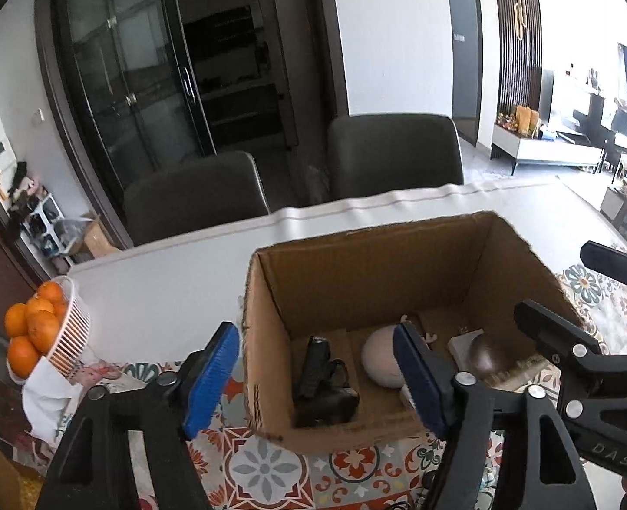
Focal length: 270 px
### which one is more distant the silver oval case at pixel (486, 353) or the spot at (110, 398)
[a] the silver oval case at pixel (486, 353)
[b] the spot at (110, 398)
[a] the silver oval case at pixel (486, 353)

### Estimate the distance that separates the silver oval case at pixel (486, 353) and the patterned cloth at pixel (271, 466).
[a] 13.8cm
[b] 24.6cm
[b] 24.6cm

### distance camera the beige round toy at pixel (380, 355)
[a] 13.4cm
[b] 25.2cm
[b] 25.2cm

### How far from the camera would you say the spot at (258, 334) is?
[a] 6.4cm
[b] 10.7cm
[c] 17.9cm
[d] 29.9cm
[c] 17.9cm

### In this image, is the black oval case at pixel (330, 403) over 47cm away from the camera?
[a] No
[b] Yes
[a] No

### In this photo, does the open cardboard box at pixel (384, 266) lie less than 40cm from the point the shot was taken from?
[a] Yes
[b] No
[a] Yes

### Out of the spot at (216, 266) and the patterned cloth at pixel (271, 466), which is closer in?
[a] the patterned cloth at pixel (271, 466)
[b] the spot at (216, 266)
[a] the patterned cloth at pixel (271, 466)

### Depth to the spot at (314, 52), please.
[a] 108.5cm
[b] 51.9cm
[a] 108.5cm

